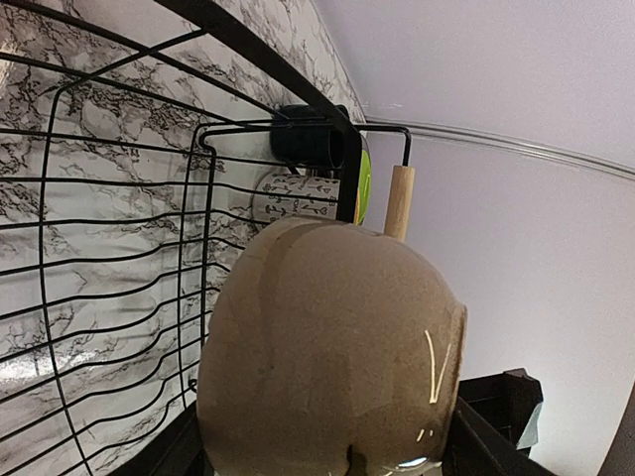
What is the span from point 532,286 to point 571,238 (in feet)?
0.582

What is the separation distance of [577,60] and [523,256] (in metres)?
0.512

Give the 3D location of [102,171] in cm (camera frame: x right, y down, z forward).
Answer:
(-16.2, -5.4, 20.5)

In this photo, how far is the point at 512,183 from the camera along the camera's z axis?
799 mm

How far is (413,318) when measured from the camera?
0.274 feet

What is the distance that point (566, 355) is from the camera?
0.704 m

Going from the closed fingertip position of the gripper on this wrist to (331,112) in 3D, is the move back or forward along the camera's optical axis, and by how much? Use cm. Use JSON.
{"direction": "forward", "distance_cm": 11.9}

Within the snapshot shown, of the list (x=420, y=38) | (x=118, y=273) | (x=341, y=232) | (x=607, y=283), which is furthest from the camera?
(x=607, y=283)

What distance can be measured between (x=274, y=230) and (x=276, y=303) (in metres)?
0.027

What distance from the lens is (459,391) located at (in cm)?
25.1

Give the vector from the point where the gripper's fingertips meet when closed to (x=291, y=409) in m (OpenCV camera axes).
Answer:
(-0.009, -0.013, -0.018)

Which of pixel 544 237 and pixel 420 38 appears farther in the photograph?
pixel 544 237

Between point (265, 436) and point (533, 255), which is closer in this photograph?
point (265, 436)

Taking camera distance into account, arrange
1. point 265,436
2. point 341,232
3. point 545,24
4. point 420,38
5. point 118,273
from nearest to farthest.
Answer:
point 265,436, point 341,232, point 118,273, point 545,24, point 420,38

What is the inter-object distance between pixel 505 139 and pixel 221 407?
0.940 metres

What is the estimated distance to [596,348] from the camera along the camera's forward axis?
67.5cm

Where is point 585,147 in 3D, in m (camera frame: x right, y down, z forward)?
(0.700, -0.260, 0.680)

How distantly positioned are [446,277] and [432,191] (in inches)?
9.08

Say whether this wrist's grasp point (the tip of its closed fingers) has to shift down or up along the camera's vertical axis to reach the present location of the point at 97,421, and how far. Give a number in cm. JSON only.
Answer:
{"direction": "down", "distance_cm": 10.1}

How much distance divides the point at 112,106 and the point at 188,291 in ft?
0.646

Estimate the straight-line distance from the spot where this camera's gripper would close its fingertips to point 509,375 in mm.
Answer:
199

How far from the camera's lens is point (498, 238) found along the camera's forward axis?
2.614 ft

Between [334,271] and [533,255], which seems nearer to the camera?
[334,271]

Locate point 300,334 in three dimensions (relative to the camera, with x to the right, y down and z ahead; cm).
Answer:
(-0.6, 2.2, 7.9)

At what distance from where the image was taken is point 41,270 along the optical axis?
16.8cm

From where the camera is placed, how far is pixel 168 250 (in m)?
0.290

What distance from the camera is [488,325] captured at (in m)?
0.781
